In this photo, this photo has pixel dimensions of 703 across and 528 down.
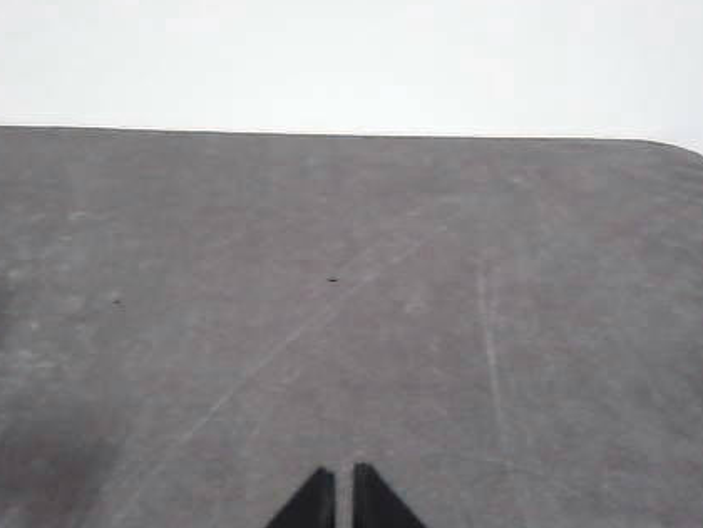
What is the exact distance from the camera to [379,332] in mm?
413

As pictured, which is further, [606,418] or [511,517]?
[606,418]

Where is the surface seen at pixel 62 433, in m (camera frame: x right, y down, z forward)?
(-0.125, 0.073, 0.321)

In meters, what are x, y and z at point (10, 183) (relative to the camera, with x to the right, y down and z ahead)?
(-0.252, -0.059, 0.561)

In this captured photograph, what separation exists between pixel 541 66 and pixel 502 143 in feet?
0.25

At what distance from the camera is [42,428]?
0.32m

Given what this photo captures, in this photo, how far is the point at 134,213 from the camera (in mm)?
530

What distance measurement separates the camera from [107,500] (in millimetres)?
289

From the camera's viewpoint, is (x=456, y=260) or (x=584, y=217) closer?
(x=456, y=260)

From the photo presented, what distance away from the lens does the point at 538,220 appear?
573mm

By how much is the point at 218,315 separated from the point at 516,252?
8.53 inches

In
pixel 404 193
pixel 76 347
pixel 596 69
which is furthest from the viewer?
pixel 596 69

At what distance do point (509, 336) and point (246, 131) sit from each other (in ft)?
1.25

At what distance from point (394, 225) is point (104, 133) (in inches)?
11.78

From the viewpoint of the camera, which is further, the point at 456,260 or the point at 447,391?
the point at 456,260

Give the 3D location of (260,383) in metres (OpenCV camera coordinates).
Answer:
(-0.045, 0.058, 0.364)

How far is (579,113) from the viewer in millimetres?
730

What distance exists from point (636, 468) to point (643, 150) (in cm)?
49.7

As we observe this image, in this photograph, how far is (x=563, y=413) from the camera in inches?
14.15

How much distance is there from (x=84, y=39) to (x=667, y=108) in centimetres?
53.5

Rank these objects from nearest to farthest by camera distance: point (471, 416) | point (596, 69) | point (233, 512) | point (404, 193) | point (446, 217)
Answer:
point (233, 512) < point (471, 416) < point (446, 217) < point (404, 193) < point (596, 69)

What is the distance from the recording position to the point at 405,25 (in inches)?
26.86

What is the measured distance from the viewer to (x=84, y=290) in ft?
1.41
